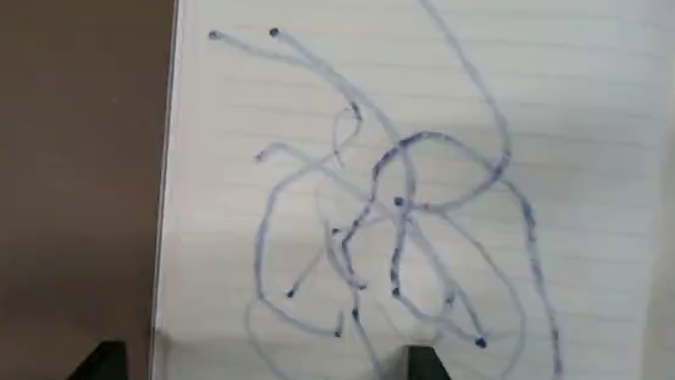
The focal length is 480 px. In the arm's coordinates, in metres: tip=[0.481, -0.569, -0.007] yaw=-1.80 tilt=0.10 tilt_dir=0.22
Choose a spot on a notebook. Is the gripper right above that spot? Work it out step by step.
Notebook: at (416, 190)
Where the gripper would land: (269, 351)
Error right in the picture ≈ 0.044 m
Error up in the picture ≈ 0.053 m
Picture right, in the arm's axes = (cos(yaw), sin(yaw)) = (cos(-1.80), sin(-1.80)) = (-0.227, -0.974)
Picture up, in the arm's axes = (-sin(yaw), cos(yaw)) = (0.974, -0.227)
Move = error right · picture right + error up · picture up = 0.044 · (-0.227, -0.974) + 0.053 · (0.974, -0.227) = (0.042, -0.055) m
New position = tip + move = (0.481, -0.569) + (0.042, -0.055) = (0.523, -0.624) m
Distance to move = √(0.042² + (-0.055)²) = 0.069 m
Lined up (within 0.02 m)? 0.069 ≥ 0.02, so no
